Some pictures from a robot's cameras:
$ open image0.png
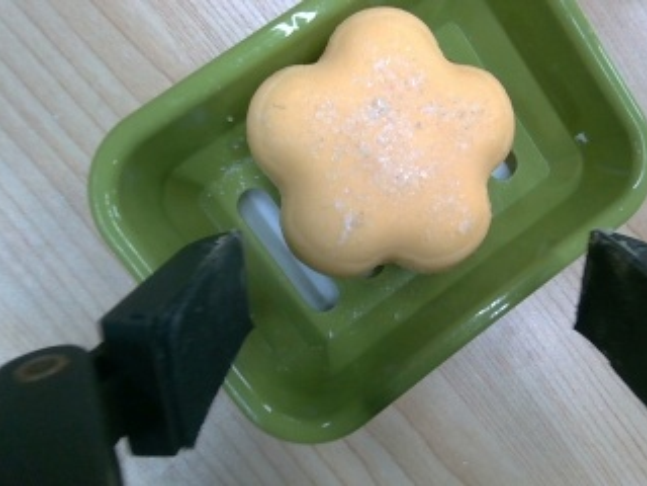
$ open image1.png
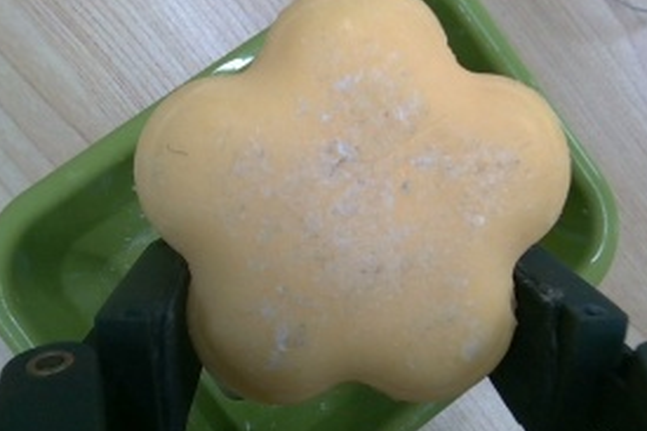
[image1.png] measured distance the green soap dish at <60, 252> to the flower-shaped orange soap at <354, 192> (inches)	3.2
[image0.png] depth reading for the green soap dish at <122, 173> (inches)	3.8
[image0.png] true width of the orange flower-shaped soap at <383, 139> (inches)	1.8
